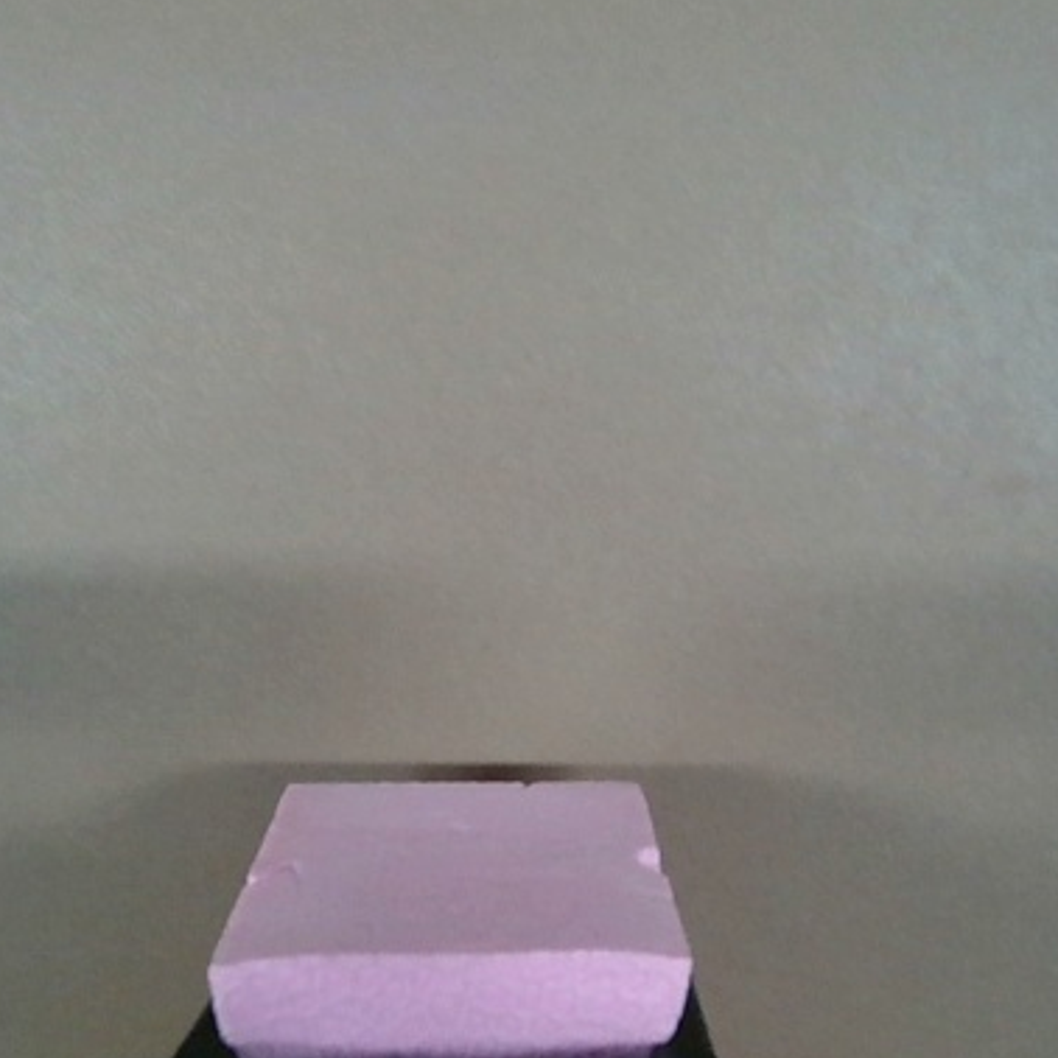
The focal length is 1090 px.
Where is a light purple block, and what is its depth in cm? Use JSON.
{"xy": [412, 919], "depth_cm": 13.6}
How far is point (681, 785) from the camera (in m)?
0.219
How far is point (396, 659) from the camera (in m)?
0.216
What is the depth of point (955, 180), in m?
0.201
